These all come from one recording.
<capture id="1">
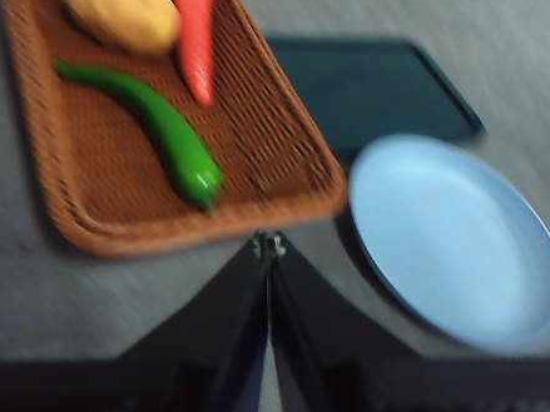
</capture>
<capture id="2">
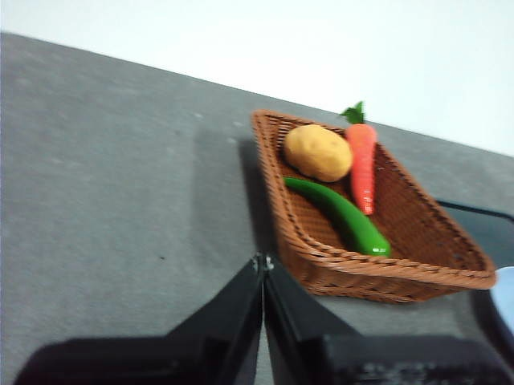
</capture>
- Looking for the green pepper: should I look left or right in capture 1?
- Left.
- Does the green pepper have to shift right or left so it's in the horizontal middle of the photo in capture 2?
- Left.
